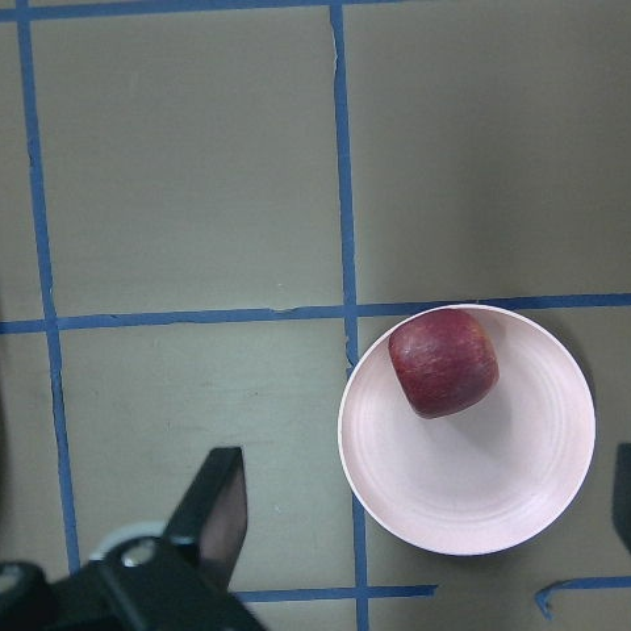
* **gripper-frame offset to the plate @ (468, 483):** 50 millimetres to the right, 168 millimetres down and 315 millimetres forward
